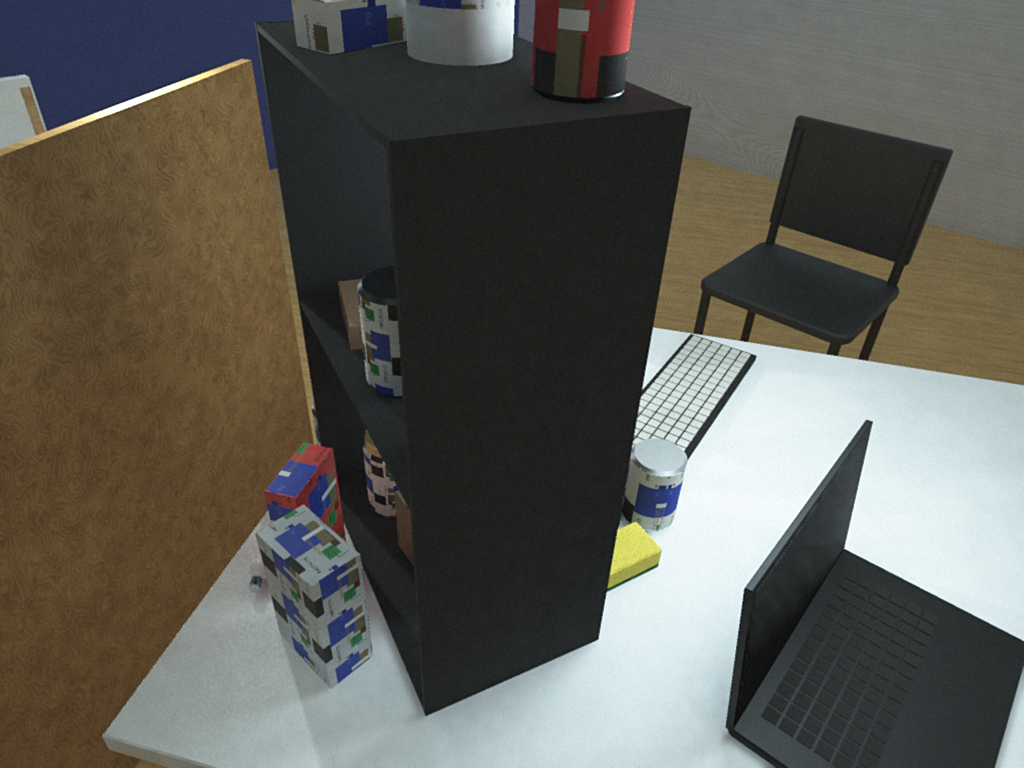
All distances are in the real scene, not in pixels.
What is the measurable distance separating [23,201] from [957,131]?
12.596 ft

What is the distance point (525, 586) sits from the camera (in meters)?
0.714

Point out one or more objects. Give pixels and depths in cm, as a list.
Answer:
- can [654,483]: 93.0 cm
- bulb [256,574]: 87.6 cm

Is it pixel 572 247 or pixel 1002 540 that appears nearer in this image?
pixel 572 247

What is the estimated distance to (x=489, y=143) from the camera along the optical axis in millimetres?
438

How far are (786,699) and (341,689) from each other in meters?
0.481

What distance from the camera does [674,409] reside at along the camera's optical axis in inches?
46.57

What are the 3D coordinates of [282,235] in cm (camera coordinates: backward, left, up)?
(-328.3, 104.5, 67.6)

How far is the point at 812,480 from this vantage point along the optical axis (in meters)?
1.080

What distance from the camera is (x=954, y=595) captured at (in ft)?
3.001

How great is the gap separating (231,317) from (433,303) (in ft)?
3.469

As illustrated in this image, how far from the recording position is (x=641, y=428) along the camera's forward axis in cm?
114.0

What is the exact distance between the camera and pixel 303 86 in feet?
2.403

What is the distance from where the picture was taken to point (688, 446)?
1.112m

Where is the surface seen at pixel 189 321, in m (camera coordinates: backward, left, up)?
(-1.287, 0.576, 0.112)

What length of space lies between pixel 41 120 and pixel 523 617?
2.307 meters

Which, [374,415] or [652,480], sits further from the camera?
[652,480]

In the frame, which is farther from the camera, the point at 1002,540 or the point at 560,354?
the point at 1002,540
